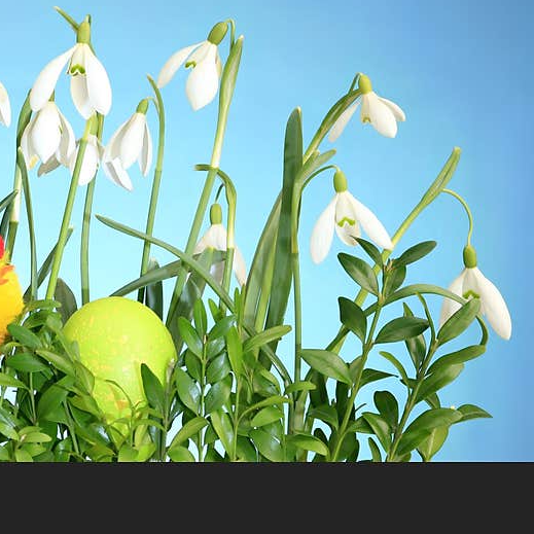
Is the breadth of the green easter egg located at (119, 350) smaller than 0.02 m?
No
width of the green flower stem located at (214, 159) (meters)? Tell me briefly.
About 0.003 m.
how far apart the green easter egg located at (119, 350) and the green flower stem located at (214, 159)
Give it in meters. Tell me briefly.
approx 0.080 m
